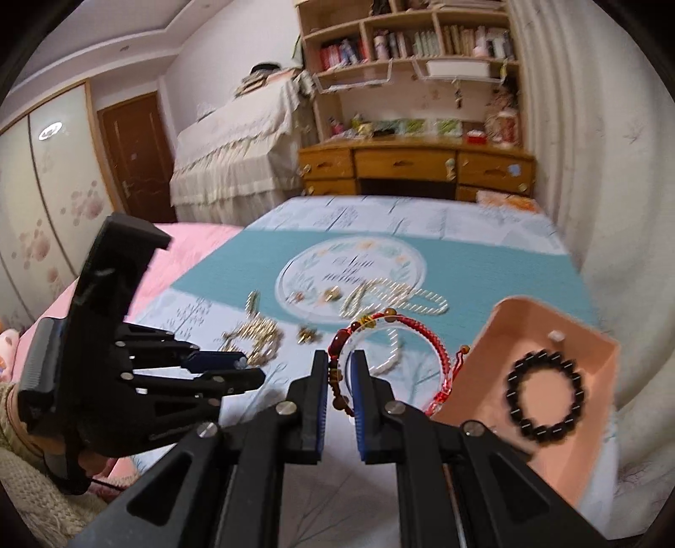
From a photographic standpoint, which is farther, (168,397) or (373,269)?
(373,269)

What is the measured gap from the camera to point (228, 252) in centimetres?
48.2

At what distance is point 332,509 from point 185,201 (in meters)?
2.417

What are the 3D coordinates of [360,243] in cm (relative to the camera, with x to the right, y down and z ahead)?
(3.5, -7.5, 41.1)

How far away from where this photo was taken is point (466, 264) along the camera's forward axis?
32.2 cm

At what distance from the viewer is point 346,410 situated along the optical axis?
0.118 metres

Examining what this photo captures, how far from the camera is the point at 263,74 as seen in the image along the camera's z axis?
1196 mm

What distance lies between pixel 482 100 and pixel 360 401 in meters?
1.647

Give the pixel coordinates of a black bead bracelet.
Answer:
(545,391)

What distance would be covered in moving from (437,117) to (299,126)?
0.839 m

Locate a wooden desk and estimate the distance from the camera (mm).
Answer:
(414,169), 1030 mm

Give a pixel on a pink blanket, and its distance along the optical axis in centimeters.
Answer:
[185,248], 90.5 centimeters

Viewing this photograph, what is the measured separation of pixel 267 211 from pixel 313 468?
5.026 ft

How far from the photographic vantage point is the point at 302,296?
0.324 m

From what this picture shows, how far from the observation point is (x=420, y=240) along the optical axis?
1.284ft

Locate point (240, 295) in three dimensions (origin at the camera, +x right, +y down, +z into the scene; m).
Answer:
(-0.141, 0.007, 0.351)

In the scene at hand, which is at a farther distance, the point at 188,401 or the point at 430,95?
the point at 430,95

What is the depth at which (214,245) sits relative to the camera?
33.83 inches

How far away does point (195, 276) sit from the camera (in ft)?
1.412

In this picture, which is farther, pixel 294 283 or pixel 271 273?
pixel 271 273
